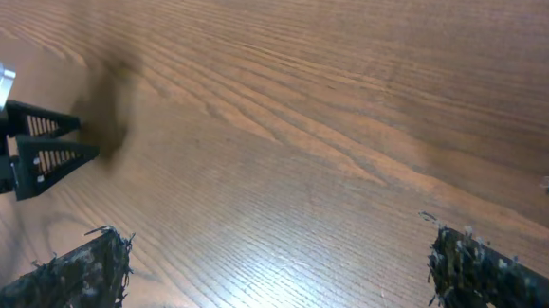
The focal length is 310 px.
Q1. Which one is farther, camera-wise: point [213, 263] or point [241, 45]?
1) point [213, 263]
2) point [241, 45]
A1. 2

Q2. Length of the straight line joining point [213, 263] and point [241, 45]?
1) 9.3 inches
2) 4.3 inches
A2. 1

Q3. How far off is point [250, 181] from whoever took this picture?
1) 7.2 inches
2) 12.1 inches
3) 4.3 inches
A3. 2

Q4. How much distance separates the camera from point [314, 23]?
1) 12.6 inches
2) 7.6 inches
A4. 1

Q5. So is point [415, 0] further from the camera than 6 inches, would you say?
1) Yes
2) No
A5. 1

